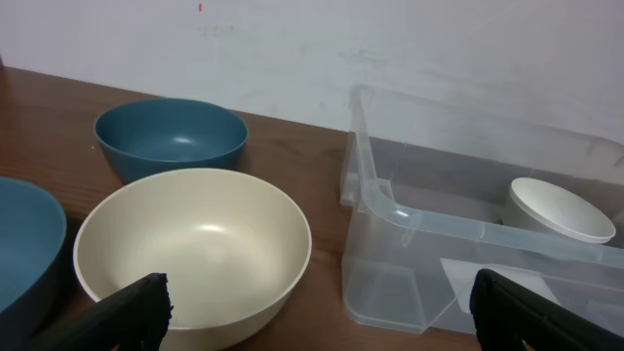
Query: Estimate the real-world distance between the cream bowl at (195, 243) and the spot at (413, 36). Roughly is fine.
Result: 49 cm
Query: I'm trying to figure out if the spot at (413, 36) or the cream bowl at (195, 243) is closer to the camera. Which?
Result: the cream bowl at (195, 243)
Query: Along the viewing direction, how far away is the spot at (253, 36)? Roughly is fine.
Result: 56 cm
